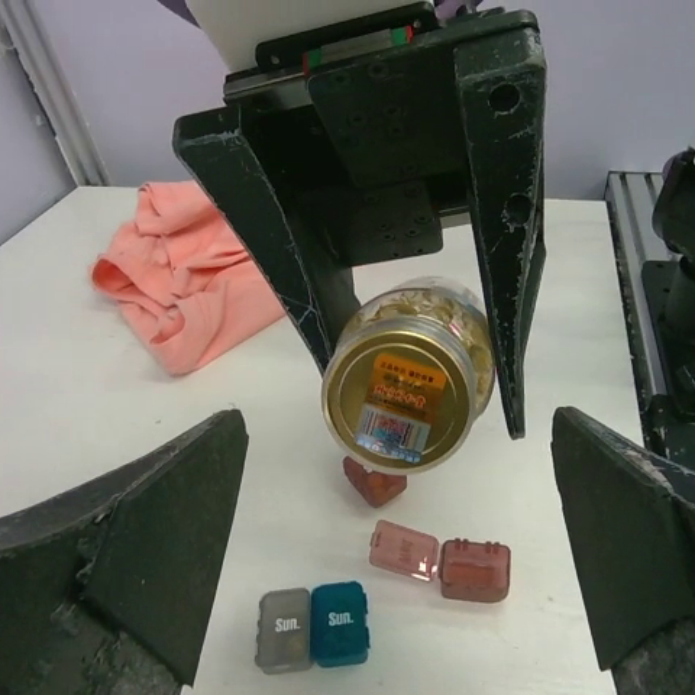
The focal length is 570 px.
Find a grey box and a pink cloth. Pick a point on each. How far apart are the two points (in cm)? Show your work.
Grey box: pixel (283, 640), depth ≈ 28.8 cm
Pink cloth: pixel (188, 288), depth ≈ 51.8 cm
Gap across the image ≈ 24.5 cm
Depth gap = 51.8 − 28.8 = 23.0 cm
Total distance = √(gap across the image² + depth gap²) = √(24.5² + 23.0²) = 33.6 cm
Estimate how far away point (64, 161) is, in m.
0.796
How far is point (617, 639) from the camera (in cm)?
10.5
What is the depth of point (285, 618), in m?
0.295
